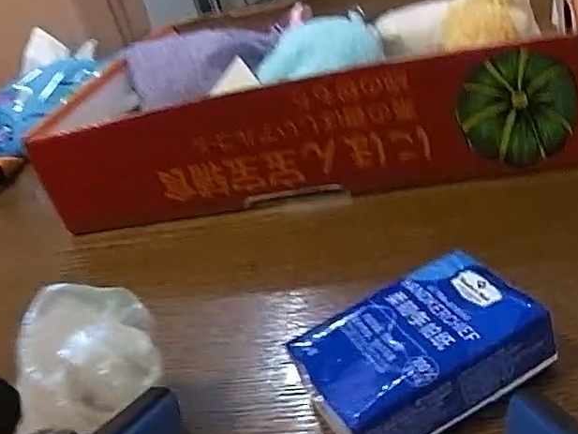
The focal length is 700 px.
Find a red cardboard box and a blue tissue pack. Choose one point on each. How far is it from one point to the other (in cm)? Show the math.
Red cardboard box: at (519, 108), depth ≈ 31.6 cm
Blue tissue pack: at (393, 370), depth ≈ 21.1 cm
Offset across the image ≈ 12.1 cm
Depth offset = 31.6 - 21.1 = 10.5 cm
Straight-line distance = sqrt(offset across the image^2 + depth offset^2) = sqrt(12.1^2 + 10.5^2) = 16.0 cm
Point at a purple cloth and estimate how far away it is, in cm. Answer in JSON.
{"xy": [170, 69], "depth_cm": 47.4}
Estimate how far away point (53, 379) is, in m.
0.22
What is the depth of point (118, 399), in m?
0.22
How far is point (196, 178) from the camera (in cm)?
37.8
